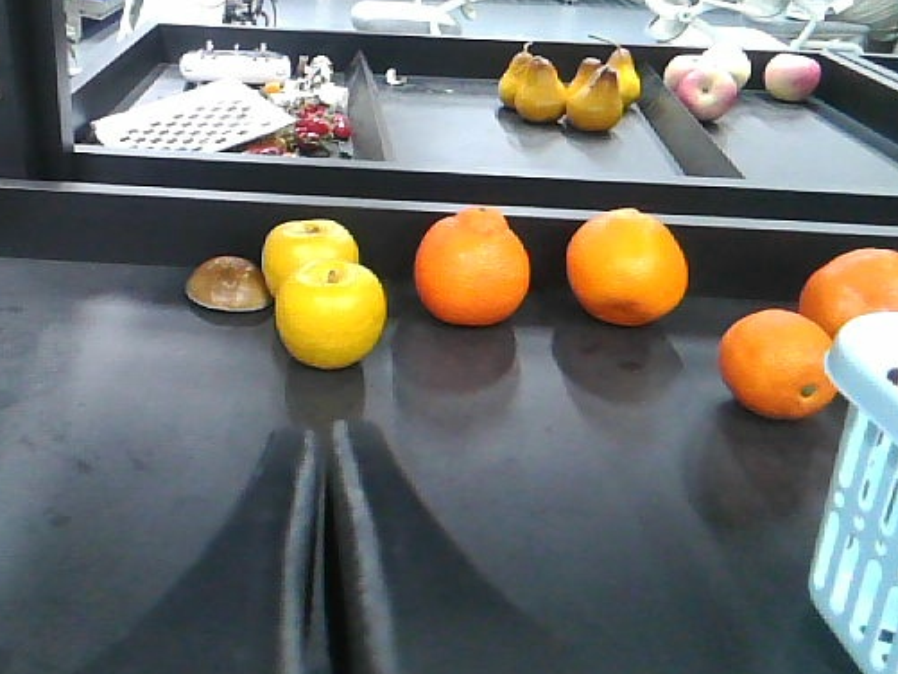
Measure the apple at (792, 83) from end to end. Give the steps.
Physical span ≈ 7.2 cm
Endpoints: (792, 54), (792, 101)
Span in the image = 101 - 54 = 47 px
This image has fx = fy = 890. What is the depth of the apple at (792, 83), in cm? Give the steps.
Depth = focal length · physical span / span in the image = 890 · 7.2 / 47 = 136.3 cm
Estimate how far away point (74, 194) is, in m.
0.785
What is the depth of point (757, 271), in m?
0.780
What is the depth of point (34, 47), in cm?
82.1
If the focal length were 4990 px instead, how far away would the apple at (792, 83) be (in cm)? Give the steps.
Depth = focal length · physical span / span in the image = 4990 · 7.2 / 47 = 764.4 cm
